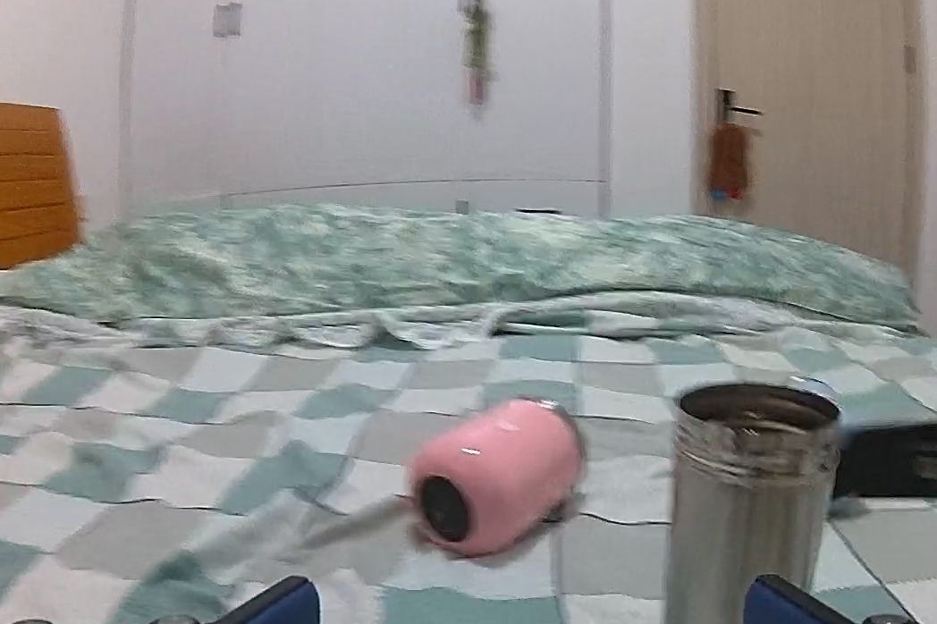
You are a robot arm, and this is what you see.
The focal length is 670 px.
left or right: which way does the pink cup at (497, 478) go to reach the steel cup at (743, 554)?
Right
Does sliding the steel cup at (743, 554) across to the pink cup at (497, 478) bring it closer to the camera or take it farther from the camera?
Farther
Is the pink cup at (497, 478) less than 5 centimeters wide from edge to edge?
Nope
